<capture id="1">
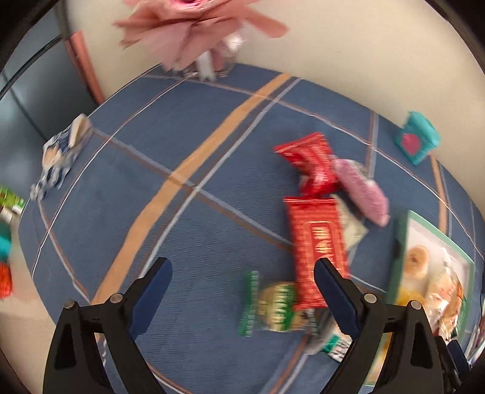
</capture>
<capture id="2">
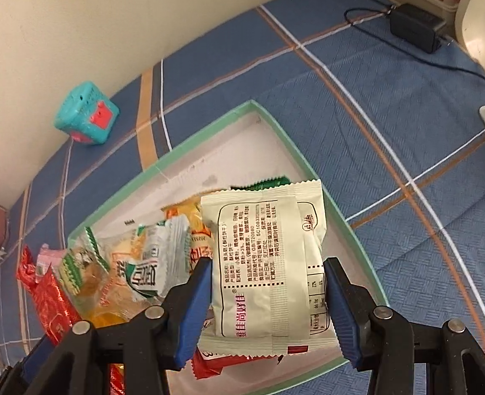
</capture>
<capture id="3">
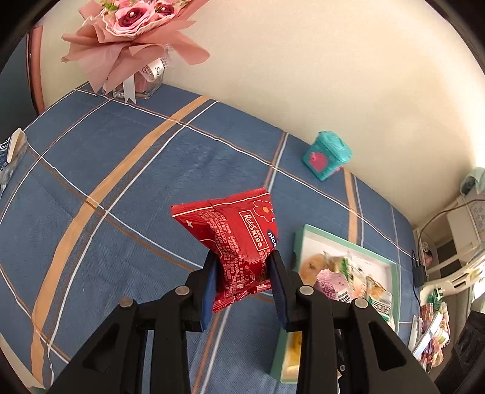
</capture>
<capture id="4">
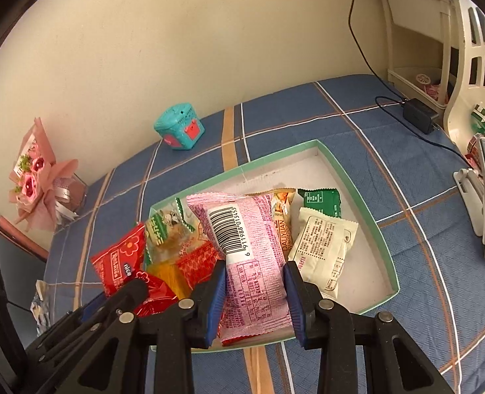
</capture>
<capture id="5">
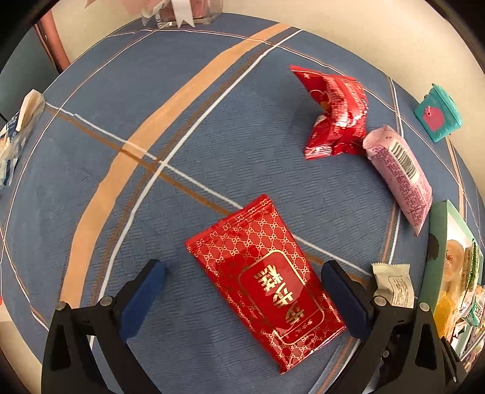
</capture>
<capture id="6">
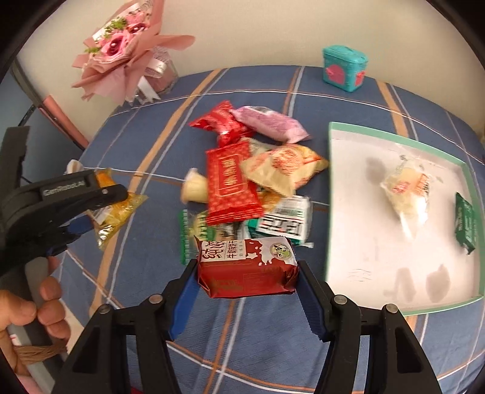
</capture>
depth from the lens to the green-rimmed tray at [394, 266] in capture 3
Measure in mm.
The distance from the camera to the green-rimmed tray at [394, 266] in capture 3 is 304 millimetres.
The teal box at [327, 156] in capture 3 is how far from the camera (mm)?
The range from the camera to the teal box at [327, 156] in capture 3 is 339 millimetres.
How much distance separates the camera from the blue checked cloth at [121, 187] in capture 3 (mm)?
The range from the camera to the blue checked cloth at [121, 187] in capture 3 is 226 millimetres.
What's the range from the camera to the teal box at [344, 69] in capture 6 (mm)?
The camera is separated from the teal box at [344, 69] in capture 6 by 230 millimetres.
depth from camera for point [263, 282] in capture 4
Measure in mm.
Point [263, 282] in capture 4 is at a depth of 109 millimetres.
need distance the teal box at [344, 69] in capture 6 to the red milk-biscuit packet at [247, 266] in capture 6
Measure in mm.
The distance separating the teal box at [344, 69] in capture 6 and the red milk-biscuit packet at [247, 266] in capture 6 is roughly 371 millimetres.
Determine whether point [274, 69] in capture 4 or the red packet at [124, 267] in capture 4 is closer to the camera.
The nearer to the camera, of point [274, 69] in capture 4 and the red packet at [124, 267] in capture 4, is the red packet at [124, 267] in capture 4.
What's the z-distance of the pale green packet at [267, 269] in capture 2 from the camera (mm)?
The range from the camera to the pale green packet at [267, 269] in capture 2 is 106 millimetres.
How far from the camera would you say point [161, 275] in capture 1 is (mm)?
The range from the camera to point [161, 275] in capture 1 is 89 millimetres.
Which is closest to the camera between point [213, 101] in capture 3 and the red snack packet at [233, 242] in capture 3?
Between point [213, 101] in capture 3 and the red snack packet at [233, 242] in capture 3, the lens is nearest to the red snack packet at [233, 242] in capture 3.
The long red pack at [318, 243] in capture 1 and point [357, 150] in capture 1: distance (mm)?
The segment joining the long red pack at [318, 243] in capture 1 and point [357, 150] in capture 1 has a length of 188 millimetres.
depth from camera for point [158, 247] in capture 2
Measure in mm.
The camera is separated from point [158, 247] in capture 2 by 166 millimetres.
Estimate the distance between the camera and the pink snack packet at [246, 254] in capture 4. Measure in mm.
Along the camera's viewing axis, the pink snack packet at [246, 254] in capture 4 is 112 millimetres out.
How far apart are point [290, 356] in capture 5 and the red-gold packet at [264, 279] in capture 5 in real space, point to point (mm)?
distance from point [290, 356] in capture 5 to the red-gold packet at [264, 279] in capture 5 is roughly 58 millimetres
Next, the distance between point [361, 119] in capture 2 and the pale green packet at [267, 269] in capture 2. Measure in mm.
The 3D distance between point [361, 119] in capture 2 and the pale green packet at [267, 269] in capture 2 comes to 181 millimetres.
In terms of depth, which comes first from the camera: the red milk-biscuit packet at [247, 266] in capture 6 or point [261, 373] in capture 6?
Of the red milk-biscuit packet at [247, 266] in capture 6 and point [261, 373] in capture 6, the one in front from the camera's view is the red milk-biscuit packet at [247, 266] in capture 6.
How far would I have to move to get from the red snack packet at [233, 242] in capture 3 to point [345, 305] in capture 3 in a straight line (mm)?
The red snack packet at [233, 242] in capture 3 and point [345, 305] in capture 3 sit about 66 millimetres from each other.
